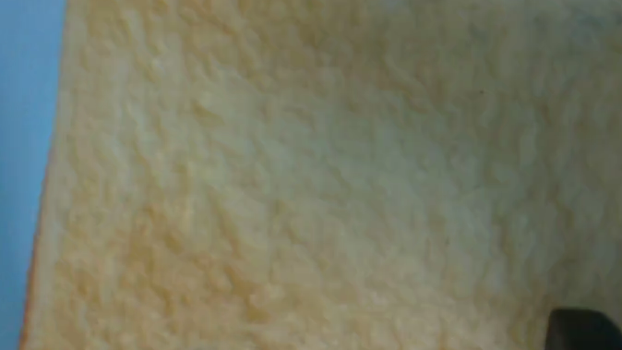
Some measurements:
Is distance camera to the surface at (108, 322) smaller than 0.09 metres? No
Work out how much farther the surface at (5, 313) lies from the camera than the surface at (240, 51) does. Round it. Estimated 0.06 metres.
Depth estimate for the surface at (405, 338), please. Round it. The depth is 0.13 metres.
Camera distance of the surface at (5, 146)? Round it. Depth: 0.20 metres.
What's the depth to the surface at (105, 39)? Round it. It's roughly 0.14 metres from the lens.
What's the camera depth reading for the surface at (161, 240)? Round it. Looks like 0.14 metres.
